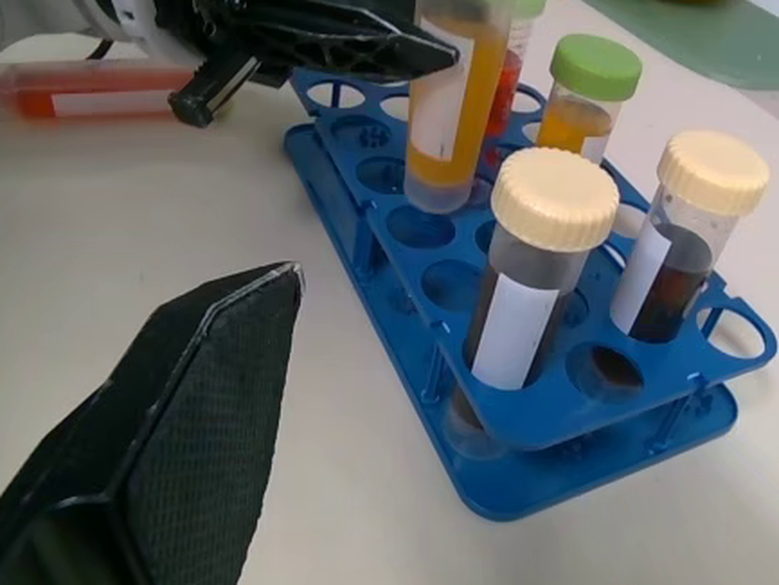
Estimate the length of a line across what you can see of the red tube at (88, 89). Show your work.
Physical size ≈ 3.1 cm
Edges: (88, 60), (88, 121)
Apparent size = 121 - 60 = 61 px
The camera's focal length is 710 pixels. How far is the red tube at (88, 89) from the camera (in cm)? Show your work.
Depth = focal length × physical size / apparent size = 710 × 3.1 / 61 = 36.1 cm
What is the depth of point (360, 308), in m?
0.302
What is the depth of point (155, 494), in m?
0.061
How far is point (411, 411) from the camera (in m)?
0.267
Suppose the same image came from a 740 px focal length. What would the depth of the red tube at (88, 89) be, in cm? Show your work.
Depth = focal length × physical size / apparent size = 740 × 3.1 / 61 = 37.6 cm
